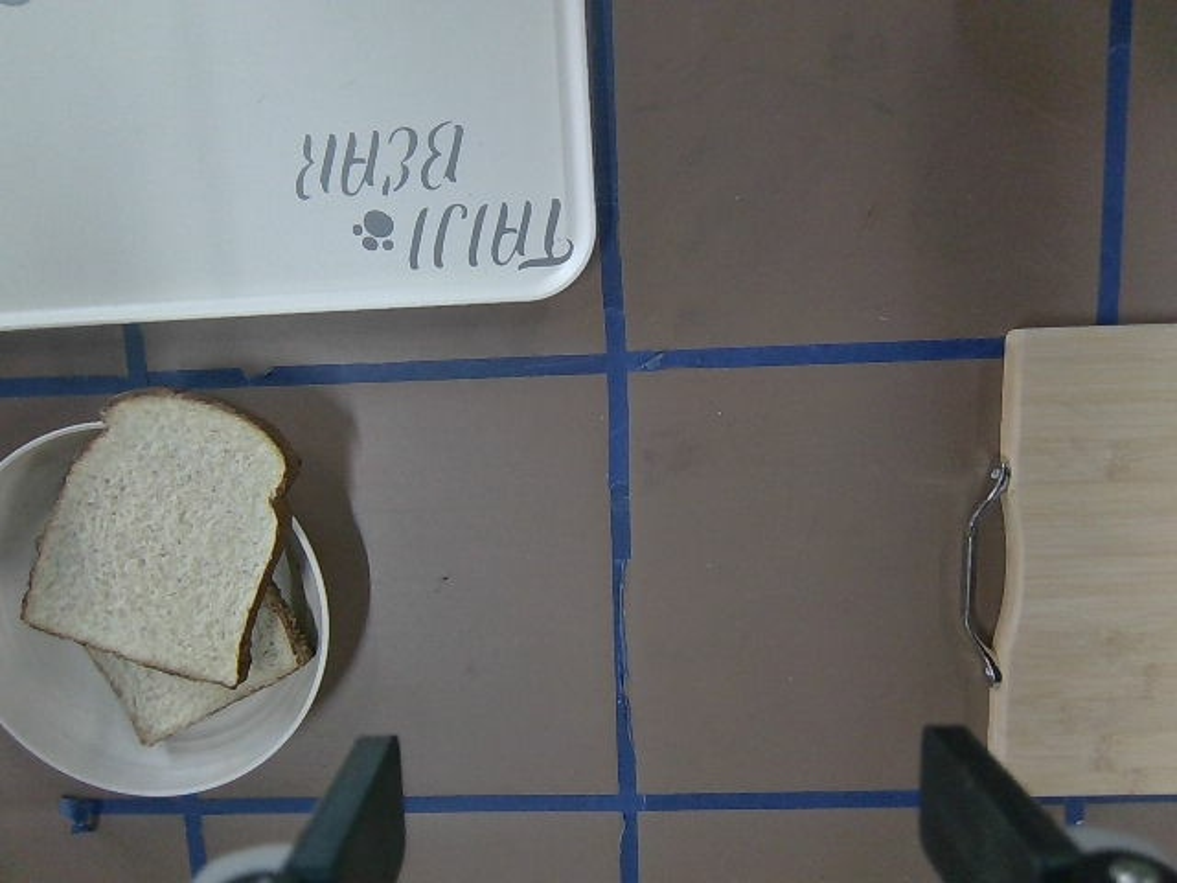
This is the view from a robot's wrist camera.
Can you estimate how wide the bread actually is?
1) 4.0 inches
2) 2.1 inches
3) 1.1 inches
1

